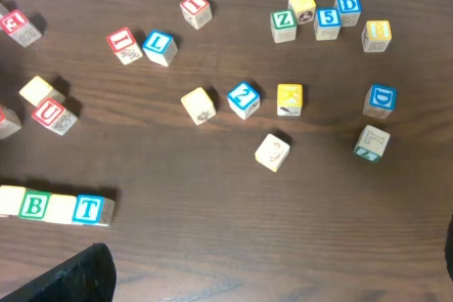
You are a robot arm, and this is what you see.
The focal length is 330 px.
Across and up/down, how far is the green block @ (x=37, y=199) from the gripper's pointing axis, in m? 0.266 left, 0.138 down
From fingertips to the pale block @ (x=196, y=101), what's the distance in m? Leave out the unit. 0.335
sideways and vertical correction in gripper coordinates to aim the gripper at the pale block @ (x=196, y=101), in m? 0.096 left, 0.052 down
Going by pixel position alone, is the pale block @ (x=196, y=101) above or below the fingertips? above
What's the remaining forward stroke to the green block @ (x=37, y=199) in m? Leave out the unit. 0.234
